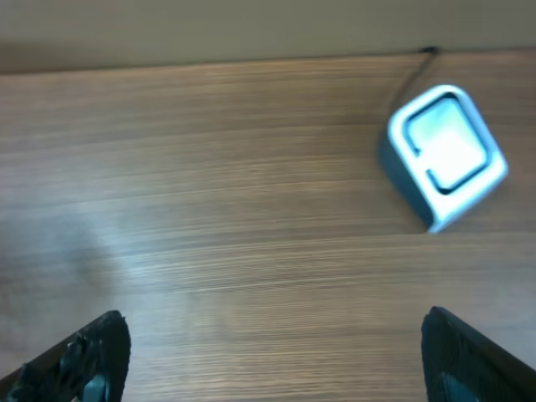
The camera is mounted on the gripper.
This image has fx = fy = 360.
Laterally, the scanner seen at (443, 156) lies away from the gripper tips by 15.8 centimeters to the right.
Along the gripper's pointing direction, the scanner seen at (443, 156) lies ahead of the fingertips by 25.2 centimeters.
